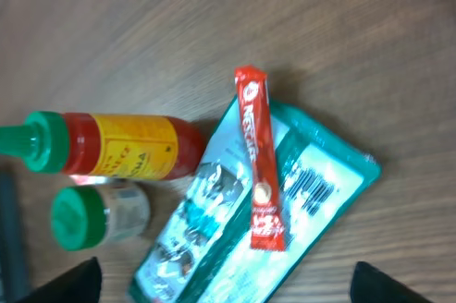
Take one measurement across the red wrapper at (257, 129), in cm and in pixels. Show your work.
Real size ≈ 15.0 cm
Edge pixels: (251, 65), (268, 249)
Apparent size = sqrt((268 - 251)^2 + (249 - 65)^2) = 185 px
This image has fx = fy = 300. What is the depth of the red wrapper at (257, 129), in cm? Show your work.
Depth = focal length * real size / apparent size = 300 * 15.0 / 185 = 24.3 cm
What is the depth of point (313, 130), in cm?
23.4
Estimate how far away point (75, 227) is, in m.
0.291
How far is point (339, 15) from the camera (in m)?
0.233
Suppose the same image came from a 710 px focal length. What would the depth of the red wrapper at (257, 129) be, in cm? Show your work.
Depth = focal length * real size / apparent size = 710 * 15.0 / 185 = 57.6 cm
